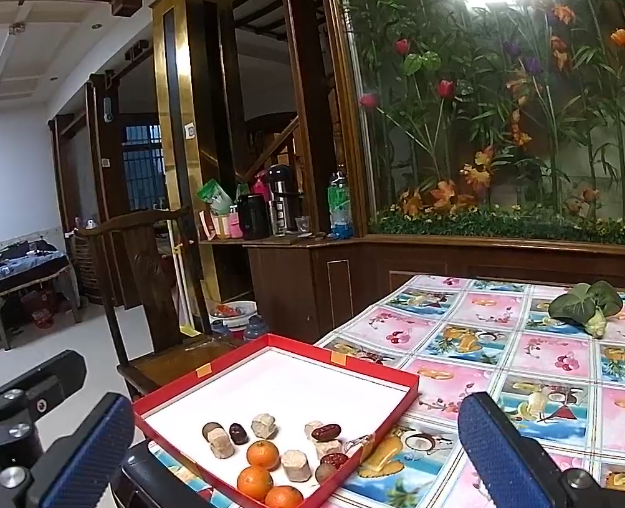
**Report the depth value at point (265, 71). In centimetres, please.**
489.8cm

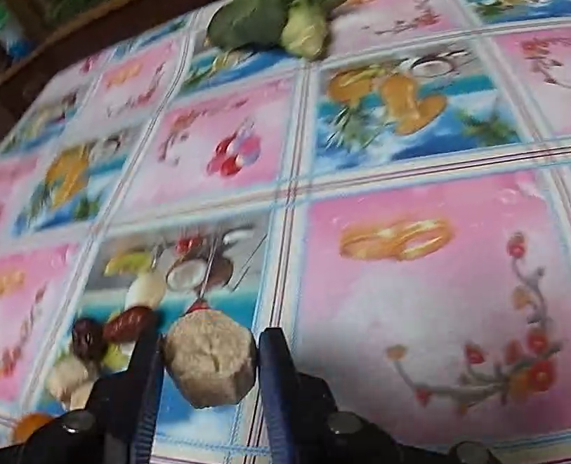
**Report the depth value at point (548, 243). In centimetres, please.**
16.7cm

